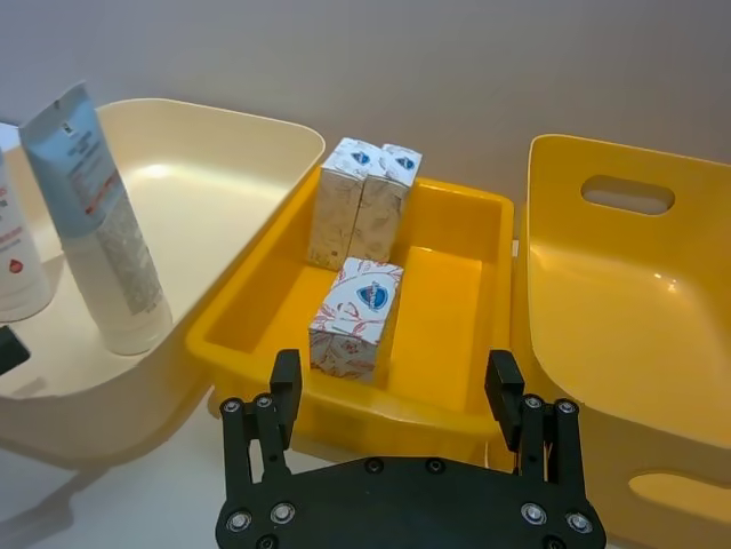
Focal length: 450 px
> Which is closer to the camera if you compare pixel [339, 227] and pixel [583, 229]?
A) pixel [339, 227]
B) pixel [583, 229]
A
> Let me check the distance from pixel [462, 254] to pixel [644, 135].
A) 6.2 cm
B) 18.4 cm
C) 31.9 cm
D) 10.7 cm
B
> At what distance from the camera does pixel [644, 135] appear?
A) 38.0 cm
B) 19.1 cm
A
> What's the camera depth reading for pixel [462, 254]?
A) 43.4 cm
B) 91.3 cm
A
